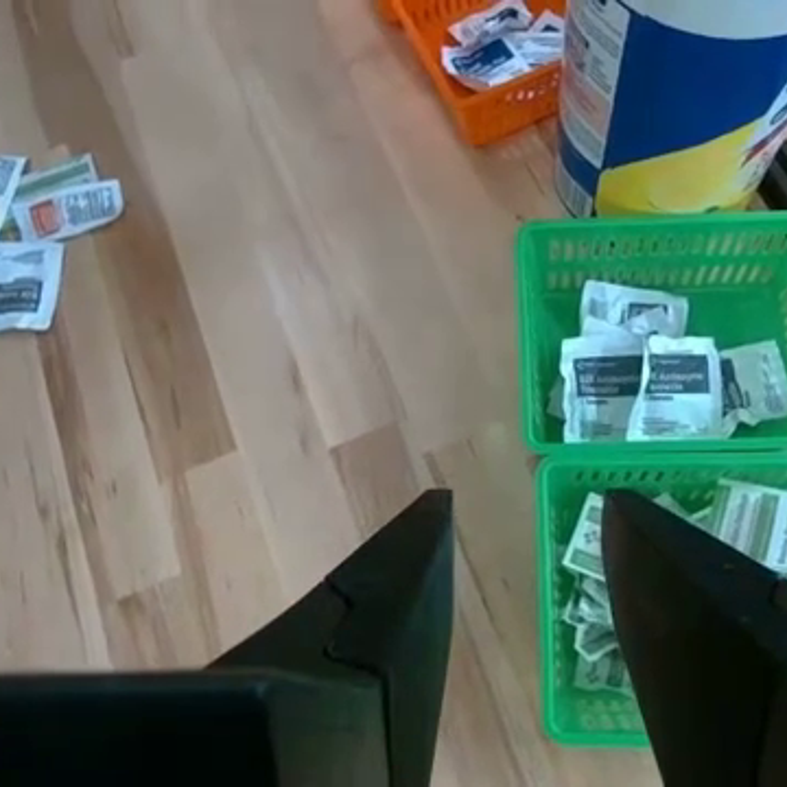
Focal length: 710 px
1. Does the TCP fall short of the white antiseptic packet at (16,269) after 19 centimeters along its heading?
yes
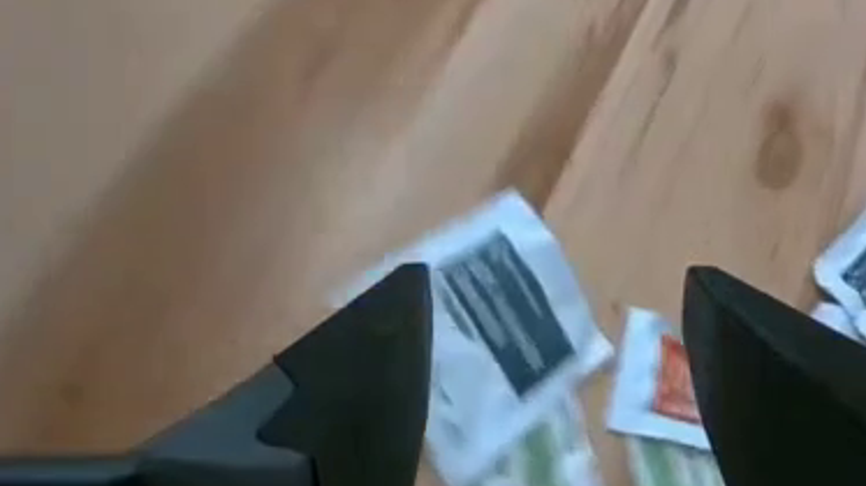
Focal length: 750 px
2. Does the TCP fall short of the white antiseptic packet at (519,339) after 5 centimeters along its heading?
yes
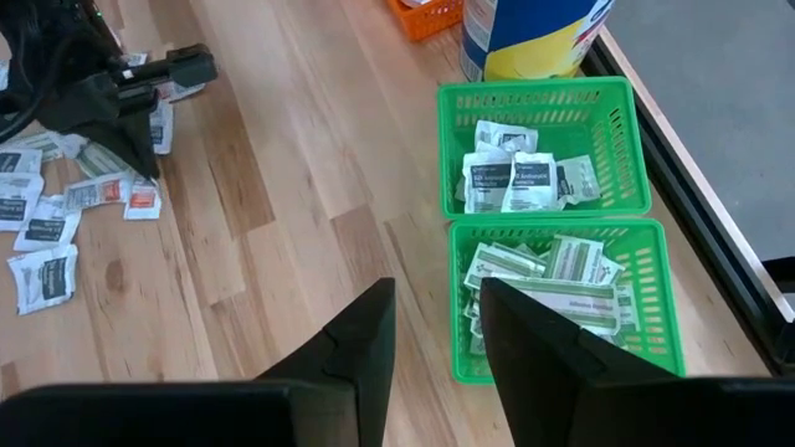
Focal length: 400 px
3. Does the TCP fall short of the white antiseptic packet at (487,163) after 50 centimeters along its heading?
no
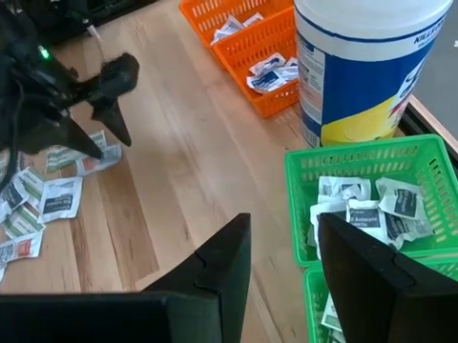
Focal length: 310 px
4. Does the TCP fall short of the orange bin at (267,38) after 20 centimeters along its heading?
yes
